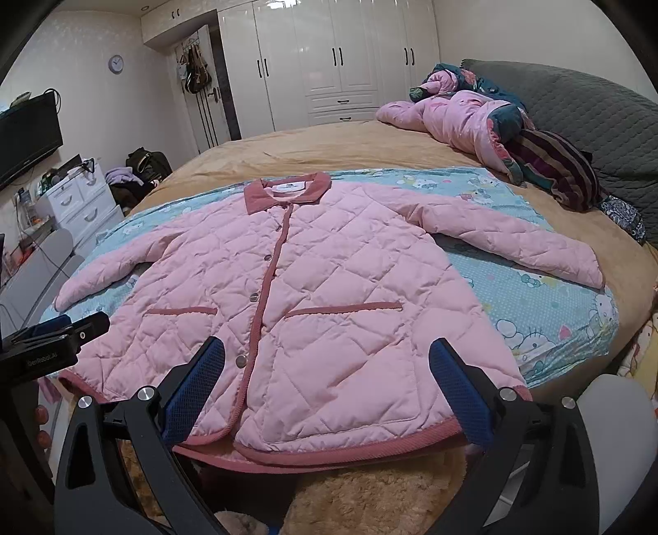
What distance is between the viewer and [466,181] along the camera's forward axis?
2.122 feet

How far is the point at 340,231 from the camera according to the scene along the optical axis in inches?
17.91

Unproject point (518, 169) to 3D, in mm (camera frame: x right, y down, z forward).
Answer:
(639, -337, 615)

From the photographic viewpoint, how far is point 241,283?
0.368 metres

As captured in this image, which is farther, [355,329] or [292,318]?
[292,318]

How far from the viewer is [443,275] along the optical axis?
0.305m

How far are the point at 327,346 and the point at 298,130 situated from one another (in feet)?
5.707

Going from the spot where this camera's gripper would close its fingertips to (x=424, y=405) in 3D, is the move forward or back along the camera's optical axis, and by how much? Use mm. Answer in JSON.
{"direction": "forward", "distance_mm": 24}

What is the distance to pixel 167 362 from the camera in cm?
26.3

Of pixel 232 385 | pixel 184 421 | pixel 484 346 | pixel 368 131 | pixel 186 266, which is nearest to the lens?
pixel 184 421

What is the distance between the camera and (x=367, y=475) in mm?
143

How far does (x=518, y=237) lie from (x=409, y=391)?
0.391 metres

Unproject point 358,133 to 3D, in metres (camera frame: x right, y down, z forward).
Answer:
(0.181, -0.802, 1.320)

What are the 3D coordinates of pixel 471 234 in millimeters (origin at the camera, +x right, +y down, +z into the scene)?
(245, -61, 377)

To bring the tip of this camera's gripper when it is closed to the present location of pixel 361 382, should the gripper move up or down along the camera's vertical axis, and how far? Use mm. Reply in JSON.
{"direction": "down", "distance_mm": 59}

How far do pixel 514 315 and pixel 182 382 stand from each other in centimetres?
37.5

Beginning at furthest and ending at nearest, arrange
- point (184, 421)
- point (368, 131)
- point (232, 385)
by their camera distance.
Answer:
point (368, 131), point (232, 385), point (184, 421)

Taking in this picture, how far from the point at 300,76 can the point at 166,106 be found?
5.998 feet

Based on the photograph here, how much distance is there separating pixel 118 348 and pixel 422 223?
0.556 m

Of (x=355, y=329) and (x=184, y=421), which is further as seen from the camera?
(x=355, y=329)

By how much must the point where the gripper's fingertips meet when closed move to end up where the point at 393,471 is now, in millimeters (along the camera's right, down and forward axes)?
(49, 116, 12)

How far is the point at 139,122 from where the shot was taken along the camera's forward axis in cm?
182.1

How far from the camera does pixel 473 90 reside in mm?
1051

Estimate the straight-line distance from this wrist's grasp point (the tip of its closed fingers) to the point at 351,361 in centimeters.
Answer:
11.9

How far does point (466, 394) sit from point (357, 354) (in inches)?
6.82

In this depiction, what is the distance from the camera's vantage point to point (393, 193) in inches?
20.83

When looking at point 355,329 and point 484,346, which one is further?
point 355,329
